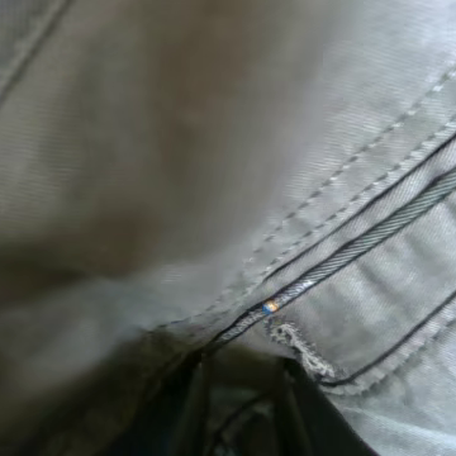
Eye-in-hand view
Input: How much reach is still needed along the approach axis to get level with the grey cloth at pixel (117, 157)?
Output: It's 1.7 cm.
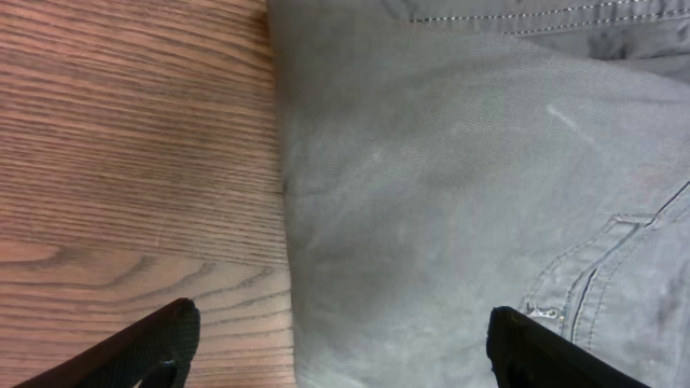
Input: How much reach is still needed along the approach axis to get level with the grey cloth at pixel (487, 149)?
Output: It's 9.5 cm.
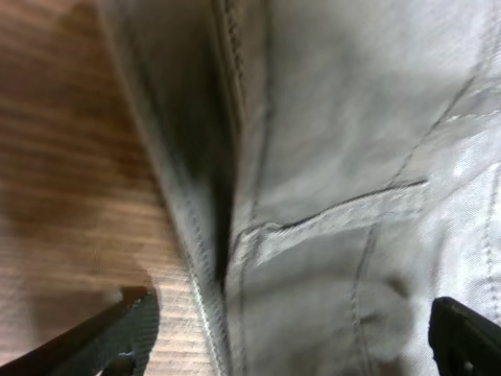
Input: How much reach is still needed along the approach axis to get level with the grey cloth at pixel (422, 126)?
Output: It's 3.7 cm.
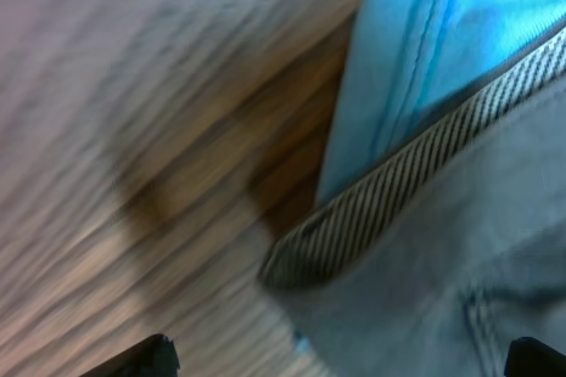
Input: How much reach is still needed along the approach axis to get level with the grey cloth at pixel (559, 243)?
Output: It's 3.4 cm.
